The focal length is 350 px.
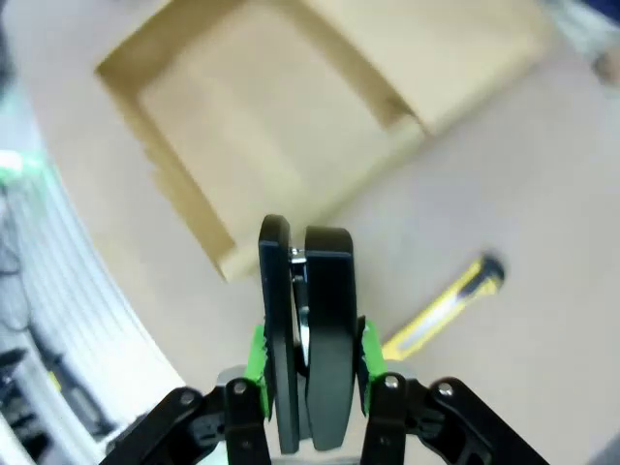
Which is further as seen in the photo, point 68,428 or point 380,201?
point 68,428

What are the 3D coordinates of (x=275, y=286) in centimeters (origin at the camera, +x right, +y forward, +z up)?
(-1.3, 13.4, -1.7)

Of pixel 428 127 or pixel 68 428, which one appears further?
pixel 68 428

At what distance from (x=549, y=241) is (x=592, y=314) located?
110 mm

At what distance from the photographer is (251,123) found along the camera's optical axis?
1.087 feet

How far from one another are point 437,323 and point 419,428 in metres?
0.22

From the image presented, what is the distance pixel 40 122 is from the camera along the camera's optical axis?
0.36m

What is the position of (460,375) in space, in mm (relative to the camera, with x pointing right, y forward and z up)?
(152, 321, -136)

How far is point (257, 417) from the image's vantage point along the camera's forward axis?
9.5 centimetres

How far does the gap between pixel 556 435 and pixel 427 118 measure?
0.40 m

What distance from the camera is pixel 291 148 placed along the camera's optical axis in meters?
0.33

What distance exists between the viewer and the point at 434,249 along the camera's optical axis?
32.0 centimetres

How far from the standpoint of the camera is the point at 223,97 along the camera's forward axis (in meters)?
0.33

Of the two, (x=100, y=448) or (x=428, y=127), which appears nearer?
(x=428, y=127)

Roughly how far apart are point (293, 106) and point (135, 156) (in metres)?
0.18

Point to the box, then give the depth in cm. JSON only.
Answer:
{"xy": [241, 107], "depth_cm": 33.2}

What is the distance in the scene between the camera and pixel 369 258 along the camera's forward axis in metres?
0.33

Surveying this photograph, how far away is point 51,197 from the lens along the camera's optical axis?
0.51 meters
